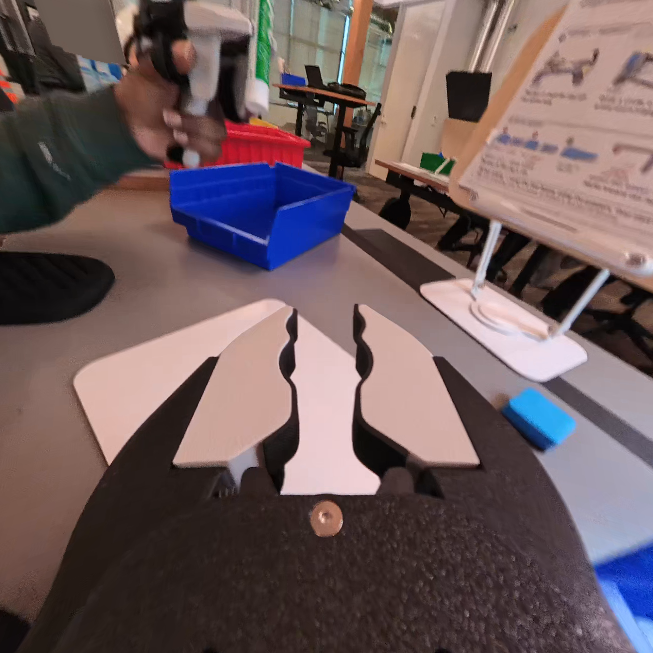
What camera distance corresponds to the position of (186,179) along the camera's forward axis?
460mm

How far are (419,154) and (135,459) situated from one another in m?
5.83

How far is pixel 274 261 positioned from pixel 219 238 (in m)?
0.10

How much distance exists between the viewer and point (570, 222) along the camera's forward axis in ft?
1.01

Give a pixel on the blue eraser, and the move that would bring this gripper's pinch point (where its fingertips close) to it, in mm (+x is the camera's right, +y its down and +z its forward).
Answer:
(538, 418), offset (211, 100, 127)

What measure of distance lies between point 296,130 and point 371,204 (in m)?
1.40

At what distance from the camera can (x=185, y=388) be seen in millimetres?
81

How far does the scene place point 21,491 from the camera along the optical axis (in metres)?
0.18

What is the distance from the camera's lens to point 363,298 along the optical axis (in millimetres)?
433

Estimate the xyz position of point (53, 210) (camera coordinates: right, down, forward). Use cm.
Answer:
(-30.5, -13.0, 30.7)

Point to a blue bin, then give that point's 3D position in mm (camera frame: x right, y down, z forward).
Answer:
(261, 212), at (-154, -272, 652)

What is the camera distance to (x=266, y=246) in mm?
403

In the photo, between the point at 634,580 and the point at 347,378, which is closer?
the point at 634,580

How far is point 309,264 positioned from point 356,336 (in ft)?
1.27

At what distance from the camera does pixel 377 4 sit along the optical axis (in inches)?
175.29

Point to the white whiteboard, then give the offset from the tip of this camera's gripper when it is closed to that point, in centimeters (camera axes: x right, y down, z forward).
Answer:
[141,371], offset (-17.4, 5.1, 11.4)

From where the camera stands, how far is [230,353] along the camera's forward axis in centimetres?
9.6

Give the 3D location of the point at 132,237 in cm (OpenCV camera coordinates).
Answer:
(-32.5, -14.9, 46.0)

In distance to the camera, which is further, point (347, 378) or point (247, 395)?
point (347, 378)
